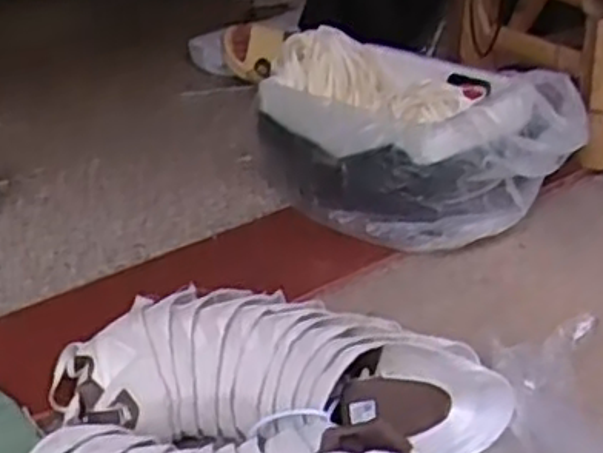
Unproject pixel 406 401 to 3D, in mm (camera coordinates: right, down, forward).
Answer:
(108, 179, 932)

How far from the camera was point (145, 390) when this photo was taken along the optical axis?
0.90 metres

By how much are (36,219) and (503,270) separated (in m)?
0.68

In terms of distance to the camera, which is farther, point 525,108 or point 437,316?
point 525,108

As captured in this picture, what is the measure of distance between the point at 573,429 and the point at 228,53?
1.04 m

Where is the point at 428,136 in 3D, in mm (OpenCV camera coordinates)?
(160, -114, 1157)

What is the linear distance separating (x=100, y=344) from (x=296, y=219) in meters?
0.46

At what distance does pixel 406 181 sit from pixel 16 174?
68.6 centimetres

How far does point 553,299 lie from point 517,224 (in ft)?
0.49

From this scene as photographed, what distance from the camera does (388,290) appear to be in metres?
1.17

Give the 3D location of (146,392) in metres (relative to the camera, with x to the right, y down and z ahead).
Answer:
(-0.150, 0.161, 0.897)

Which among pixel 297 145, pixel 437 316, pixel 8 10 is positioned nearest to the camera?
pixel 437 316

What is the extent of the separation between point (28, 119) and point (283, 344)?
93.2cm

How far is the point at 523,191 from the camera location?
4.051 feet

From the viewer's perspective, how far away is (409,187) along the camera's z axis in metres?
1.18

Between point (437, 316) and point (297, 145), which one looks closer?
point (437, 316)

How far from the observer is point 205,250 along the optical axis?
1.25 metres

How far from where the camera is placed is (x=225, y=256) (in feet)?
4.07

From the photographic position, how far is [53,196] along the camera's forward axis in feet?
4.72

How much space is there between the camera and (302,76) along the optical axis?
1.38 metres

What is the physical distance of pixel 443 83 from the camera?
4.409 ft

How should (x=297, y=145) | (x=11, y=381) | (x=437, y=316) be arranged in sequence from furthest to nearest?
(x=297, y=145), (x=437, y=316), (x=11, y=381)

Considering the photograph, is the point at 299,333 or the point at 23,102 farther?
the point at 23,102
